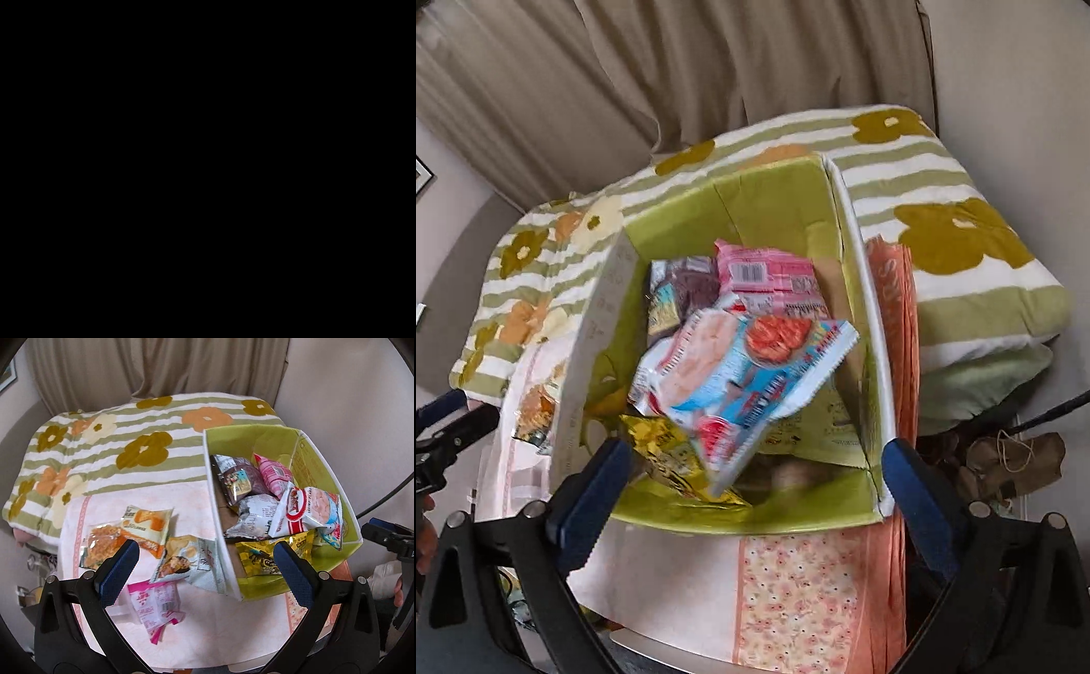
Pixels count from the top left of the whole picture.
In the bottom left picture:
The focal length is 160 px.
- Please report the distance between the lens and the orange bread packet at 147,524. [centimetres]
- 27.2 centimetres or so.
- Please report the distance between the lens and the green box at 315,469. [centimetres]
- 30.0 centimetres or so.
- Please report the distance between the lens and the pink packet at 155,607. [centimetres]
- 20.9 centimetres or so.
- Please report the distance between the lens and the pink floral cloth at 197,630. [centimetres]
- 21.6 centimetres or so.
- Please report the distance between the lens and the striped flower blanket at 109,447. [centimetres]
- 73.2 centimetres or so.
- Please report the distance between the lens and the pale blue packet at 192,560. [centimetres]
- 22.4 centimetres or so.
